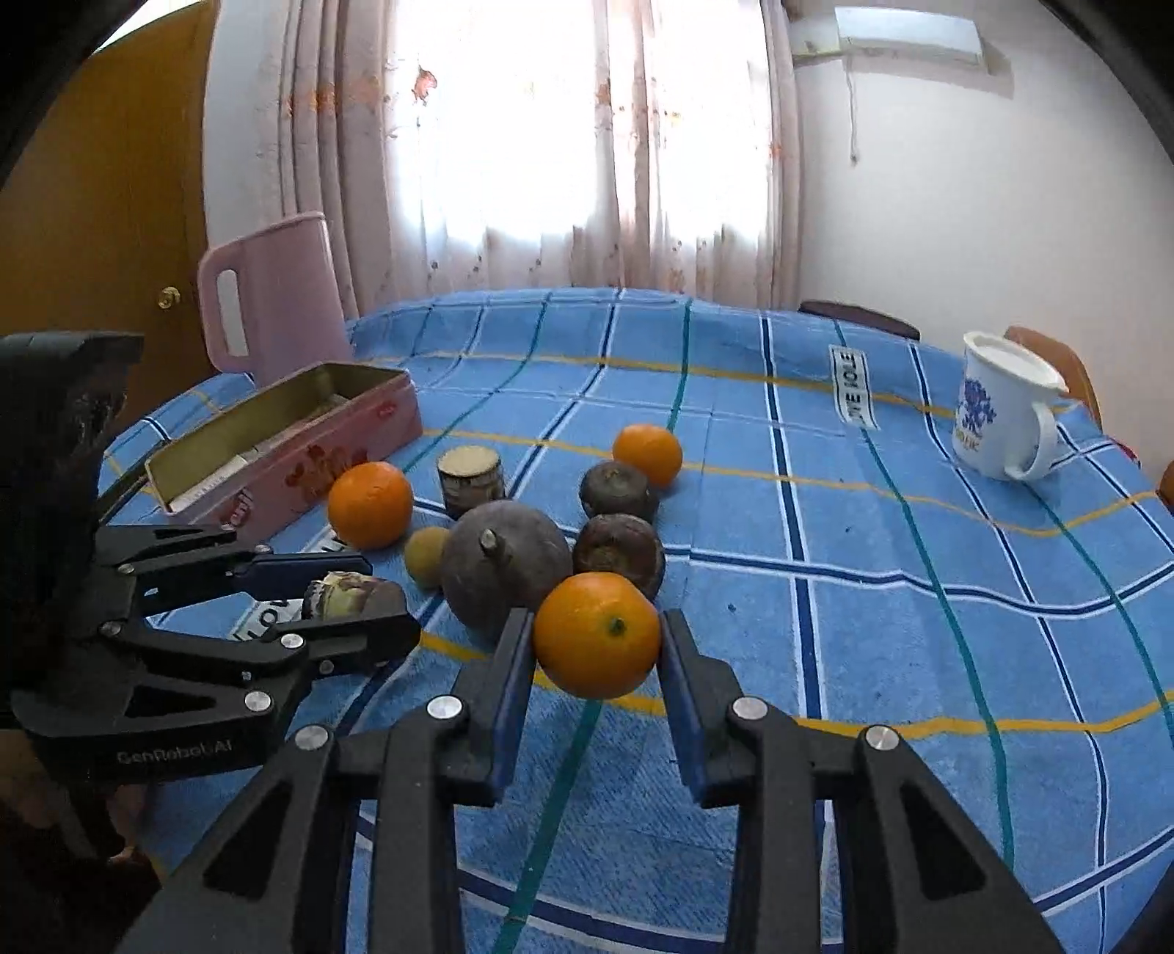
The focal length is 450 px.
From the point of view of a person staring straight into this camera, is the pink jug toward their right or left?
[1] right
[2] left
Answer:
[1]
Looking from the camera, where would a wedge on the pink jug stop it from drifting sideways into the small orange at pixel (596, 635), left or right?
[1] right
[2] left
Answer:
[1]
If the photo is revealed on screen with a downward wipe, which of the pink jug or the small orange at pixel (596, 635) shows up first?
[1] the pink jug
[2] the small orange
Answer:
[1]
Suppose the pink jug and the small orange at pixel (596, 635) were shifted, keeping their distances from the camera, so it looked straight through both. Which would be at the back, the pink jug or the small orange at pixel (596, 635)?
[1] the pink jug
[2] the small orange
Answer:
[1]
